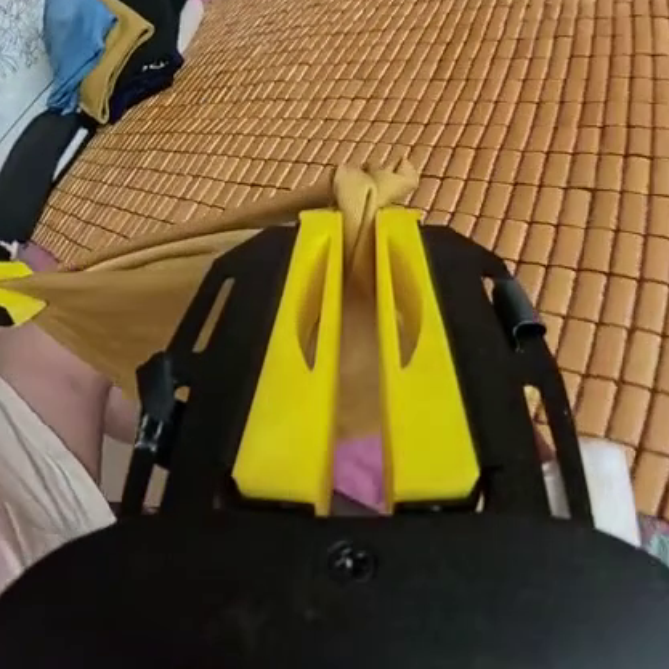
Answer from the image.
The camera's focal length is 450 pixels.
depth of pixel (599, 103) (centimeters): 38
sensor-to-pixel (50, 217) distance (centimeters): 83
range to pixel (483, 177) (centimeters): 41
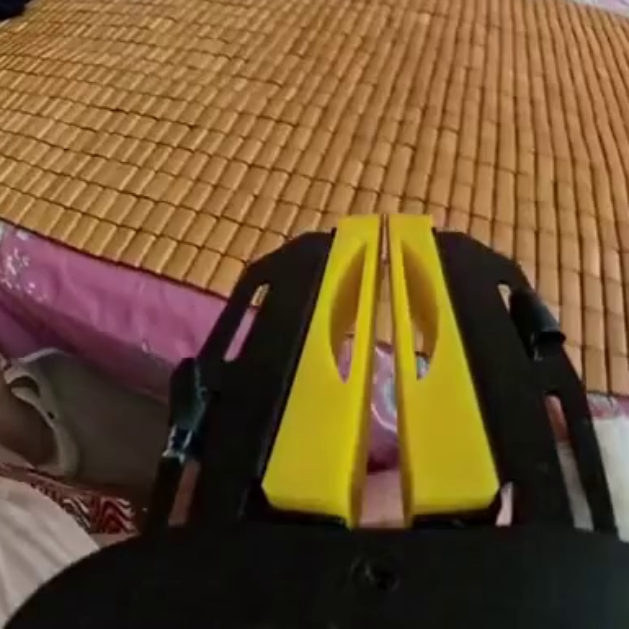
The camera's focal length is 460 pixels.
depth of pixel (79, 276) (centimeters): 47
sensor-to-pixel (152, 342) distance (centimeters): 46
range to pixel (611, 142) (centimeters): 53
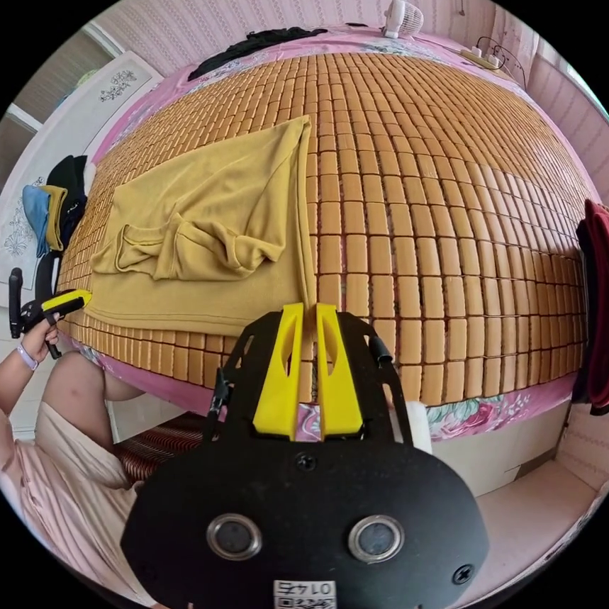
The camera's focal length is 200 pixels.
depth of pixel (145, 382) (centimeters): 25
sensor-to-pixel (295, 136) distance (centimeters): 22
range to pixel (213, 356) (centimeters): 21
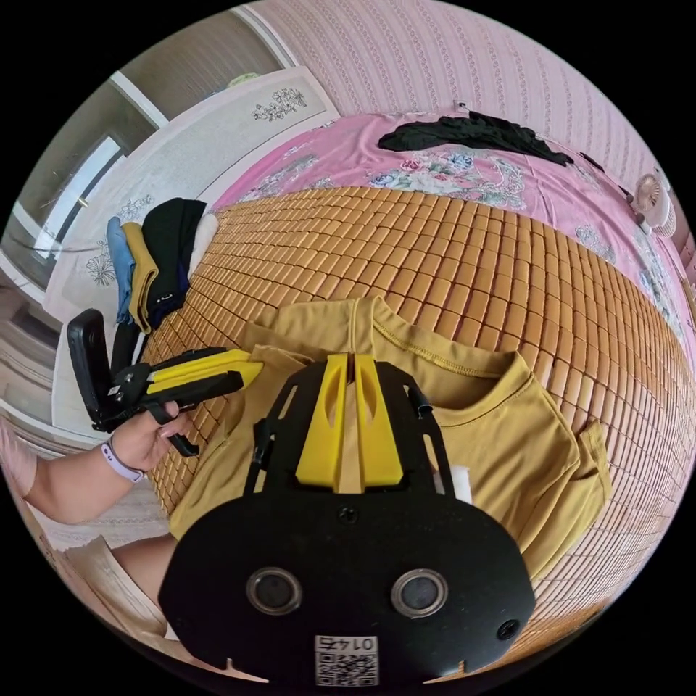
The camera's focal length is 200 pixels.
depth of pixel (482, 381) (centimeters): 17
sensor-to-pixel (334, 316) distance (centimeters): 24
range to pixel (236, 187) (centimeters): 65
